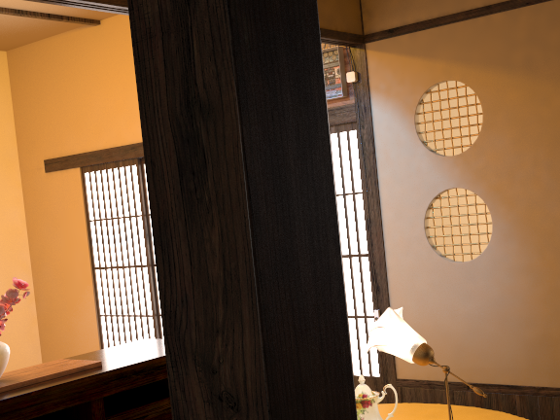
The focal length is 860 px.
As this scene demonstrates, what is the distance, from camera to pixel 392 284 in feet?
16.8

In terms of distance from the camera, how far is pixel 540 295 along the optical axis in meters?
4.54

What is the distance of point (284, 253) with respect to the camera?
2.12 ft

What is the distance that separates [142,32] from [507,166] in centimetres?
415

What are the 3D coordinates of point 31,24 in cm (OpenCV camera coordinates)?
(-185, -137, 650)

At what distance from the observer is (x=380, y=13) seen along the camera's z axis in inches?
199

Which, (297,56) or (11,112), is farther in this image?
(11,112)

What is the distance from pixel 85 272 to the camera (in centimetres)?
691

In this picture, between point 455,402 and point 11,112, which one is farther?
point 11,112

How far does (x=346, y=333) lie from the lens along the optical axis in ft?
2.31

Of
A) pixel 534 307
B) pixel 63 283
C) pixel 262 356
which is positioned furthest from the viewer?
pixel 63 283

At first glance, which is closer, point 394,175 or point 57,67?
point 394,175

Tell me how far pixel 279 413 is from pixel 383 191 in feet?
14.9

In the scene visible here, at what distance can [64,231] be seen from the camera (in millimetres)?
7037

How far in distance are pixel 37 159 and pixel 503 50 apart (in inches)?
163

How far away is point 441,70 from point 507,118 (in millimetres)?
480

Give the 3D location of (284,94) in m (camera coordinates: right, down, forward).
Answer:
(0.00, -0.09, 0.66)

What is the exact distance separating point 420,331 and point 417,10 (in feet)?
6.02

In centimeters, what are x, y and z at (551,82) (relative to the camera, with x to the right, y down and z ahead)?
(139, -65, 444)

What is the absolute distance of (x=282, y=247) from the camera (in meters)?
0.65

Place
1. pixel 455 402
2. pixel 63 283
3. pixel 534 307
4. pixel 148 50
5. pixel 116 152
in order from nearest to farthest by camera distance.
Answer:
pixel 148 50, pixel 534 307, pixel 455 402, pixel 116 152, pixel 63 283

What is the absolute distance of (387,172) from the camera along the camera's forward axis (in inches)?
200

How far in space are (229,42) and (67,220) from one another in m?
6.60
